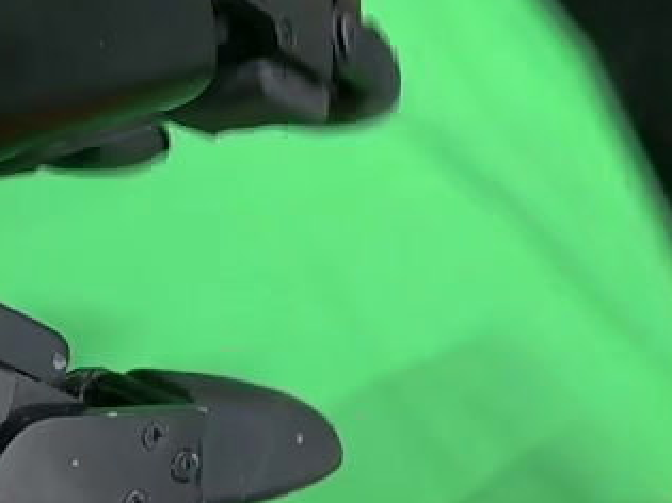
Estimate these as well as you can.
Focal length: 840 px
The surface at (551, 286) lies at roughly 43.3 cm from the camera.
The estimated depth of the surface at (500, 295) from the camera is 40.7 cm.
The distance of the surface at (551, 286) from the surface at (656, 459) is about 9.7 cm.
The surface at (357, 348) is at a depth of 34.2 cm.
